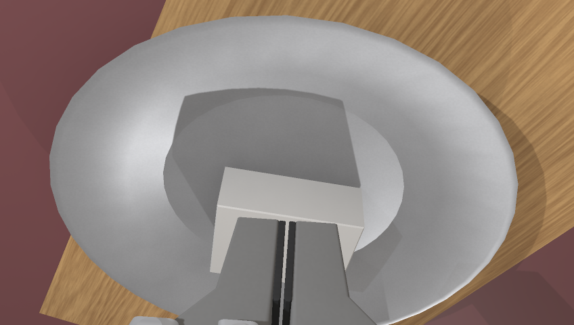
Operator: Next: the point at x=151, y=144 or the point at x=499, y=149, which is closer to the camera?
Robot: The point at x=499, y=149.
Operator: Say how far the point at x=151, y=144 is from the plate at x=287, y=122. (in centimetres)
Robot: Around 5.5 centimeters.
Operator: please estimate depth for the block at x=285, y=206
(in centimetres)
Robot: Around 19.5 centimeters.
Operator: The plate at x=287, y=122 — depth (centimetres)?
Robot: Around 18.9 centimeters.
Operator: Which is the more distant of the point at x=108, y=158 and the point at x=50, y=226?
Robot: The point at x=50, y=226.
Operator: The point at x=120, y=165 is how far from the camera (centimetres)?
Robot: Around 19.9 centimeters.
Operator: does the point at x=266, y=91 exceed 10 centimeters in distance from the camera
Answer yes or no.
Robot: Yes.
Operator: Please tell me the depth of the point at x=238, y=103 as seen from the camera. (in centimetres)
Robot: Around 18.4 centimeters.
